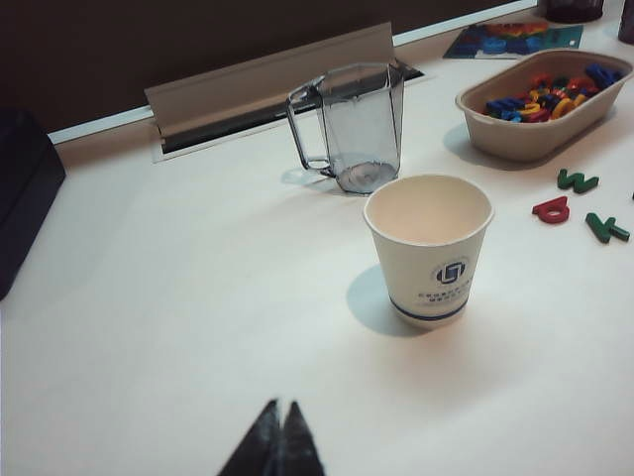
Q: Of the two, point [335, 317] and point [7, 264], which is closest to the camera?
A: point [335, 317]
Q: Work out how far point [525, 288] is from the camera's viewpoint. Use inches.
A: 12.6
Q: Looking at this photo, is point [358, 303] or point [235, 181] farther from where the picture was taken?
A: point [235, 181]
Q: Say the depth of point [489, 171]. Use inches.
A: 17.2
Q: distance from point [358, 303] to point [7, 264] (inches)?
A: 12.9
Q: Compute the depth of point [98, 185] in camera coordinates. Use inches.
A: 21.2
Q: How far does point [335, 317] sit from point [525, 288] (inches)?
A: 5.4
